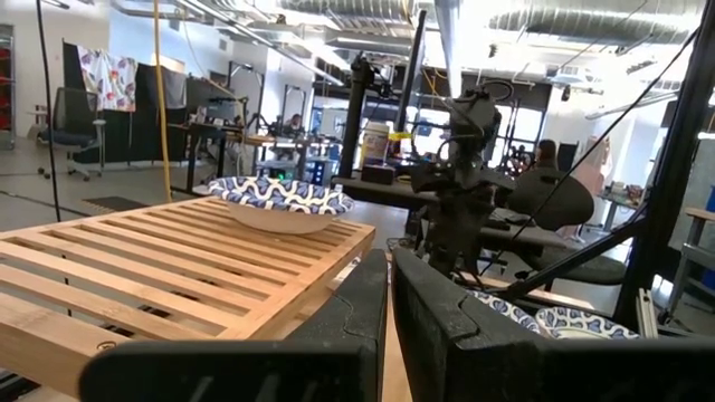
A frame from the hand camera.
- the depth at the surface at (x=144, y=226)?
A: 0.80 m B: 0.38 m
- B
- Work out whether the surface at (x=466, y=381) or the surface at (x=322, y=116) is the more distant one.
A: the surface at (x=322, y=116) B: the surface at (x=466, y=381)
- A
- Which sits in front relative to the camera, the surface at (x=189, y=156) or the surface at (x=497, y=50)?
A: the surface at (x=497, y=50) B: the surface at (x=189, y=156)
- B
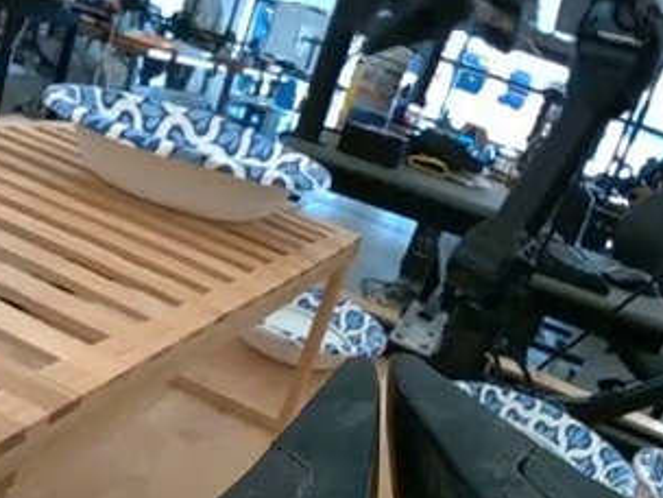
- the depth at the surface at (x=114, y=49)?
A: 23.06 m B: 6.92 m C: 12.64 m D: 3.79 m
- D
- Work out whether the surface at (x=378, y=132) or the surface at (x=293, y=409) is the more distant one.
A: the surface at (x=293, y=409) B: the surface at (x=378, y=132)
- B
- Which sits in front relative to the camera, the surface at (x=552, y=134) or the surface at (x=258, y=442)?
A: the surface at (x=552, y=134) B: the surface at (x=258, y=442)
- B
